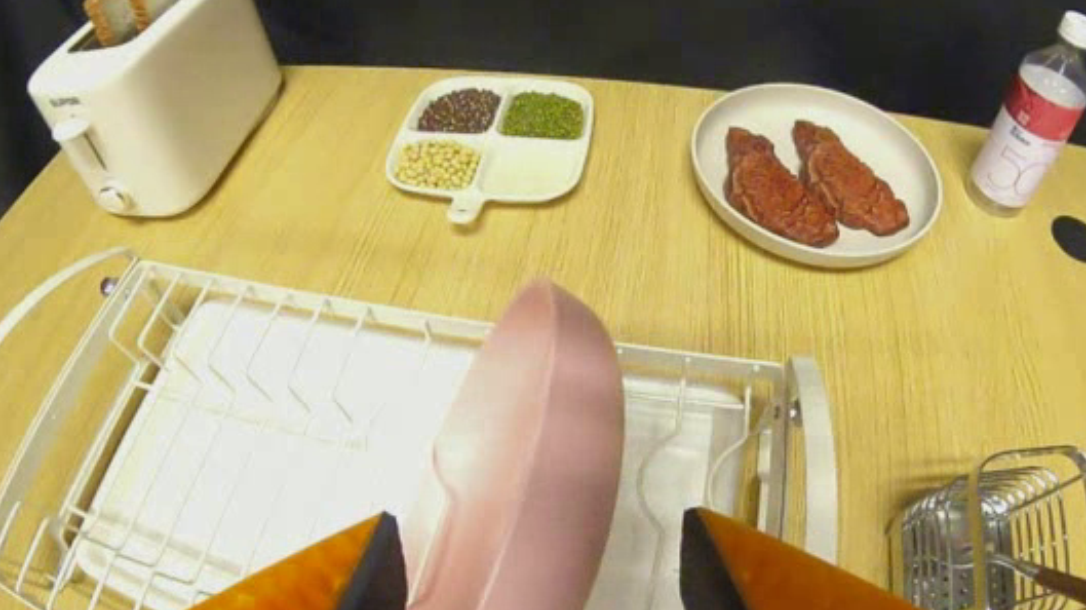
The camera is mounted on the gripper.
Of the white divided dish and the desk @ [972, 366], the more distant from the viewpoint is the white divided dish.
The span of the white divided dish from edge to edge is 15.2 centimetres.
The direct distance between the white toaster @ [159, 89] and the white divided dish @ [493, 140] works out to 25.3 centimetres.
